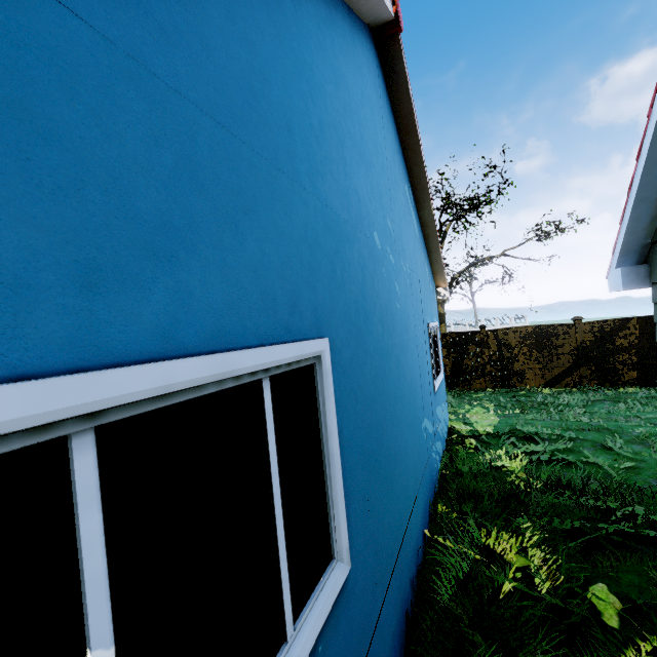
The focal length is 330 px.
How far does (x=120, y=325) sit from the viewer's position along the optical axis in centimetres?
86

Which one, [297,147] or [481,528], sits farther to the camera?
[481,528]

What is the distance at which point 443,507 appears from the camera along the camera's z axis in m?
5.08

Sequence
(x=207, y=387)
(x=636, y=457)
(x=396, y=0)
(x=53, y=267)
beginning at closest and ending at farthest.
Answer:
(x=53, y=267), (x=207, y=387), (x=396, y=0), (x=636, y=457)

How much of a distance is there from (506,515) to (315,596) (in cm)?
417

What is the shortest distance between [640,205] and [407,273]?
2.78 meters

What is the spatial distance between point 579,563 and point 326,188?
4988mm

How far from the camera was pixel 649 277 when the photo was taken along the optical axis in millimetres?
4227

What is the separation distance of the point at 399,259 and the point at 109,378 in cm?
416

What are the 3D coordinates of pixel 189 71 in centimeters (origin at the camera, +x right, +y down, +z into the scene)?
(-50, -92, 117)

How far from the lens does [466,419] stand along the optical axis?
9250 millimetres

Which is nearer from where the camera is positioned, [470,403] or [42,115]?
[42,115]

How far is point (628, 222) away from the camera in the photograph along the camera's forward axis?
4023 mm

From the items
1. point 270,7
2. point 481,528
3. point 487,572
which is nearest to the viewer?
point 270,7

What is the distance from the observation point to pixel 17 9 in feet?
2.35

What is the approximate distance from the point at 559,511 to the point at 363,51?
647 cm

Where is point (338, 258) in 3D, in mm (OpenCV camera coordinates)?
(70, -506, 2363)

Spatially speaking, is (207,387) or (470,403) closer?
(207,387)

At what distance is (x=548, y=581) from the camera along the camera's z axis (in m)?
3.55

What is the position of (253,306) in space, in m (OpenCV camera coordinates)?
(-0.32, -0.09, 1.39)

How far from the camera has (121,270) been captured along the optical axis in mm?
876

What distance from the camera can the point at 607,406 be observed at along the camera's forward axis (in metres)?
8.97

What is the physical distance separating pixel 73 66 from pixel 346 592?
2622 mm
